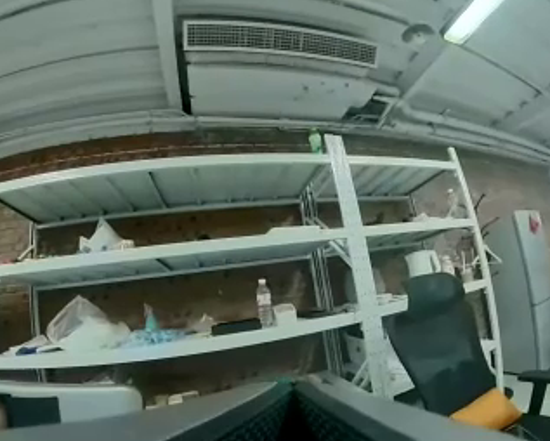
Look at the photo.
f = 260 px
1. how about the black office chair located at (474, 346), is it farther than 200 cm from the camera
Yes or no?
no
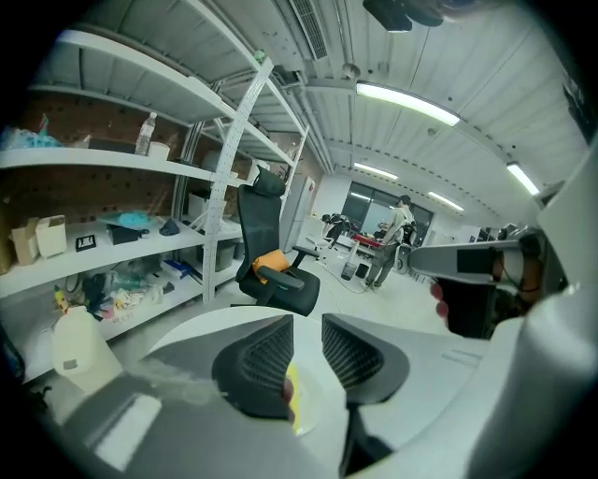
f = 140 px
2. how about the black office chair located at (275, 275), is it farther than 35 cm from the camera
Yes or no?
yes
